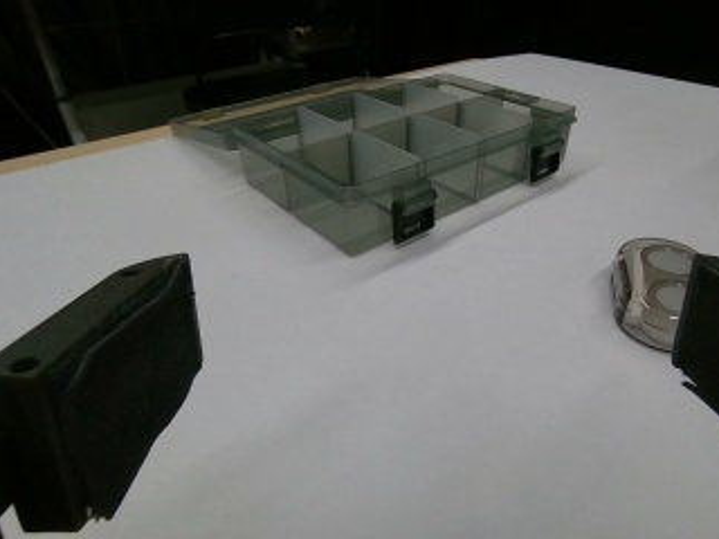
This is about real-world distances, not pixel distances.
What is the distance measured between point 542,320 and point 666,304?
0.162 feet

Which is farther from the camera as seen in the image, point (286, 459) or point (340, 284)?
point (340, 284)

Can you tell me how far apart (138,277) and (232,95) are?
1.440 metres

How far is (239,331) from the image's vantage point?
21.5 cm

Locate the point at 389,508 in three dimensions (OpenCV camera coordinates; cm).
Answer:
(0.9, 7.1, 14.4)

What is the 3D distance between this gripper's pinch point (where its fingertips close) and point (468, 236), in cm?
16.6

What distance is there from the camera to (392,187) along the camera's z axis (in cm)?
24.6

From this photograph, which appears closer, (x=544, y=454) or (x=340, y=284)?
(x=544, y=454)

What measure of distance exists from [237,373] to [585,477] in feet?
0.424

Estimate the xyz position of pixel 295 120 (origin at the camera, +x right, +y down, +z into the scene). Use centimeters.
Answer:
(-4.4, -10.4, 34.4)

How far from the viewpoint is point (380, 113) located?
0.342 m

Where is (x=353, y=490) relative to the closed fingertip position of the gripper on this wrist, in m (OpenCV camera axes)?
(-0.021, 0.066, 0.040)

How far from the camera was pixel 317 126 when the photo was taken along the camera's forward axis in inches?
12.83

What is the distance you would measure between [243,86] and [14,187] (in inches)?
48.25

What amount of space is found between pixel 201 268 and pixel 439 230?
0.130m

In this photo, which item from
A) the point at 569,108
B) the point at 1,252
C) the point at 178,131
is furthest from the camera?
the point at 178,131

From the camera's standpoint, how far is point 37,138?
5.009ft

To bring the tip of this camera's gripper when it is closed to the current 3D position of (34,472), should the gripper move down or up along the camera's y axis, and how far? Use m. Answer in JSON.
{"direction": "down", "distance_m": 0.022}

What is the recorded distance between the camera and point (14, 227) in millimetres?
304

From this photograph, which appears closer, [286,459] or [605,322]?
[286,459]

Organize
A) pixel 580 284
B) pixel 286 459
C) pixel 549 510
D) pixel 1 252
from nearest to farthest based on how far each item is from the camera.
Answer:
pixel 549 510 < pixel 286 459 < pixel 580 284 < pixel 1 252

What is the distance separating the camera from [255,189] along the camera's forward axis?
1.090ft

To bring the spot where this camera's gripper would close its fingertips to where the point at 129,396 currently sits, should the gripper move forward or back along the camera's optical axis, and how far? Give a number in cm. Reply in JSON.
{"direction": "back", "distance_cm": 3.7}

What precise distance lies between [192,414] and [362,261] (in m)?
0.112

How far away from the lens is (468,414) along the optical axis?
17.1cm

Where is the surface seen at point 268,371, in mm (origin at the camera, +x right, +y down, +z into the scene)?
(-35, 40, 194)

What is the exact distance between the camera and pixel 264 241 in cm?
27.7
